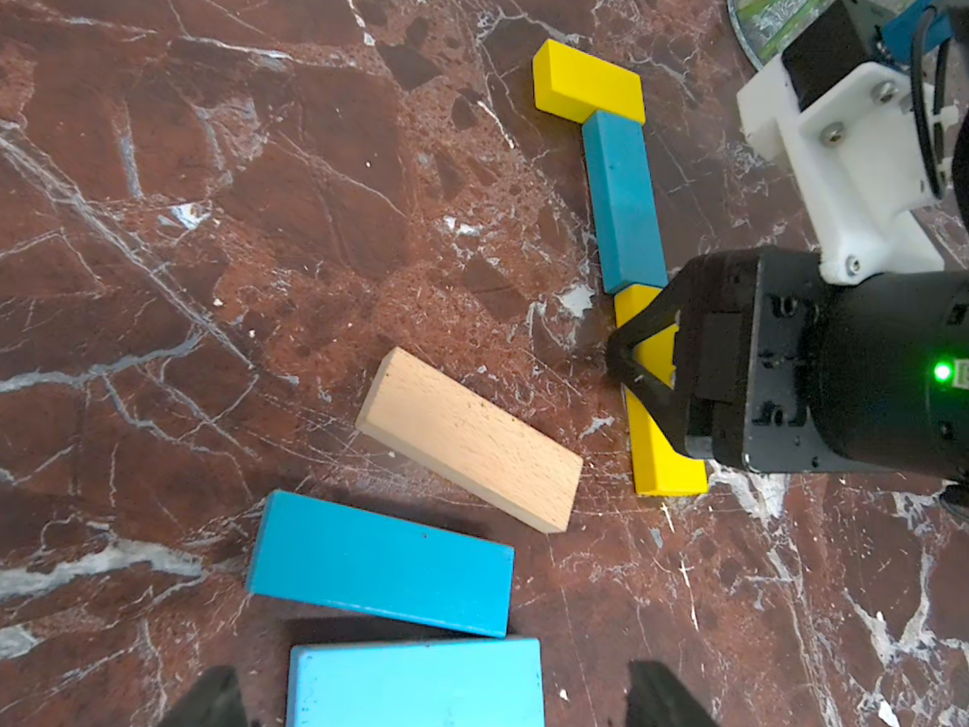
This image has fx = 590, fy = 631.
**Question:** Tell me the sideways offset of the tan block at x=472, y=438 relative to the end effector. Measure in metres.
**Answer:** For the tan block at x=472, y=438: 0.015m right.

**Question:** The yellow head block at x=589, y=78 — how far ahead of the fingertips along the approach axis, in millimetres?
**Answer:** Something like 272mm.

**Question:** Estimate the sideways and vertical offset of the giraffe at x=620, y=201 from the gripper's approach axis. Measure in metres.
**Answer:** Shift 0.093m right and 0.022m up.

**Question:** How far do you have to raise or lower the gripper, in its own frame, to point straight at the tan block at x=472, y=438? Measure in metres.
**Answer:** It's 0.037m down in the gripper's frame.

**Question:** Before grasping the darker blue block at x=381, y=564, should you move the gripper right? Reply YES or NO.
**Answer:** NO

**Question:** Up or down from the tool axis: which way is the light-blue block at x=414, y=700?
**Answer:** The gripper should go down.

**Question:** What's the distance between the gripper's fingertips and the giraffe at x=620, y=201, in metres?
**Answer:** Approximately 0.250m.

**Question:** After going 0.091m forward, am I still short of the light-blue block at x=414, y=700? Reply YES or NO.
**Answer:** NO

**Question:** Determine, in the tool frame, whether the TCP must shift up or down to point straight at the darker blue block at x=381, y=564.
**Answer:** It's down.

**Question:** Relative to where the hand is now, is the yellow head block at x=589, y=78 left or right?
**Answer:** I'd say right.

